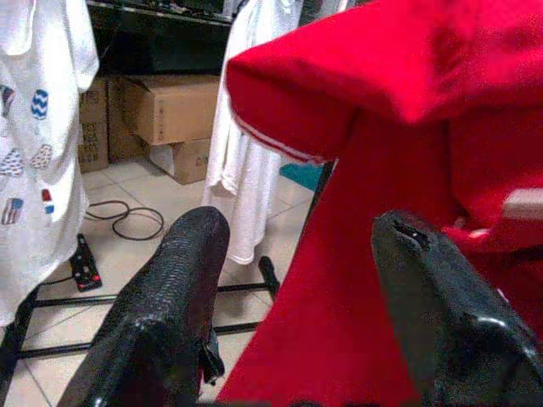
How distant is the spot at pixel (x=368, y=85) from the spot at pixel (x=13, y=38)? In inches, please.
Straight line: 23.2 in.
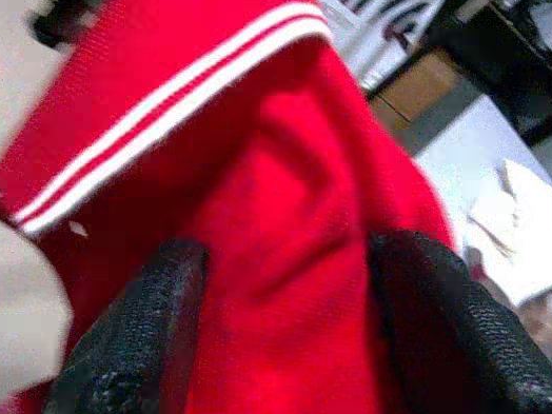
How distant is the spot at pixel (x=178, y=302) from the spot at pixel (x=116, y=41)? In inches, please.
Straight line: 2.1 in.
